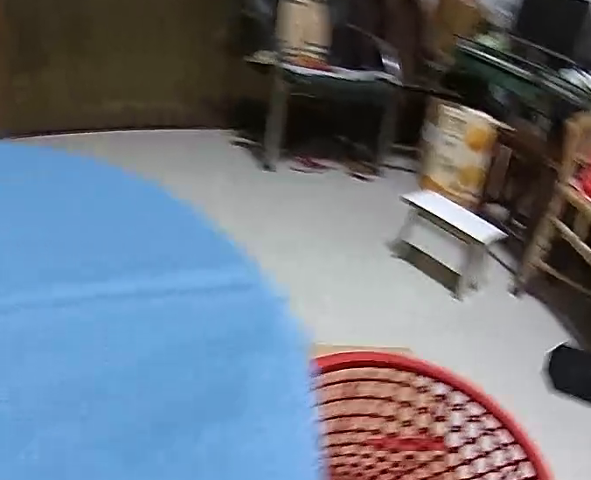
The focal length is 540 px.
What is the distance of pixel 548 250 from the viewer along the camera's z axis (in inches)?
71.67

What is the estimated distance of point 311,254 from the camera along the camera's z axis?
5.645 ft

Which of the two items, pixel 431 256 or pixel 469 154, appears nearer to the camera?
pixel 431 256

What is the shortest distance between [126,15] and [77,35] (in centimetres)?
24.8

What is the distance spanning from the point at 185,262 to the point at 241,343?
0.098m

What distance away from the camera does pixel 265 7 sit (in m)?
2.393

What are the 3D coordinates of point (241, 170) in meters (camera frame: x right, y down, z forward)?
(-0.217, -0.298, 2.277)

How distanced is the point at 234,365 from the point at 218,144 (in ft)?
7.513

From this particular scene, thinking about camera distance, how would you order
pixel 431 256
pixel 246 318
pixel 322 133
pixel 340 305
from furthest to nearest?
1. pixel 322 133
2. pixel 431 256
3. pixel 340 305
4. pixel 246 318

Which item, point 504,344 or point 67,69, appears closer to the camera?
point 504,344

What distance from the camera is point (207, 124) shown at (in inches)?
108.26

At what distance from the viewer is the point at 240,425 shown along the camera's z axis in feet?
0.876

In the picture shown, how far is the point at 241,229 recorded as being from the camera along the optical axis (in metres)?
1.793

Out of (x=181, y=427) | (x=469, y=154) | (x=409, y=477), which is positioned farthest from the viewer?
(x=469, y=154)

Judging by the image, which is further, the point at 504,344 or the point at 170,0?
the point at 170,0

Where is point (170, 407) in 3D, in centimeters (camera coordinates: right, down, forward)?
(-6.5, 8.8, 26.7)

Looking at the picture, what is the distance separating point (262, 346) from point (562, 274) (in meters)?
1.796

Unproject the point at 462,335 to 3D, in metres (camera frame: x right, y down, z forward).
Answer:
(0.493, 0.246, 1.504)

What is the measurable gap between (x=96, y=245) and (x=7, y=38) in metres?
2.292

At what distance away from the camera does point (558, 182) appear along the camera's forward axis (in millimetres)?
1663

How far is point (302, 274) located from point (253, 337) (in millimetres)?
1277

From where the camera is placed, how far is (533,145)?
186.9cm

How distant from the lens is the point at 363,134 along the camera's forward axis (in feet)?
9.123
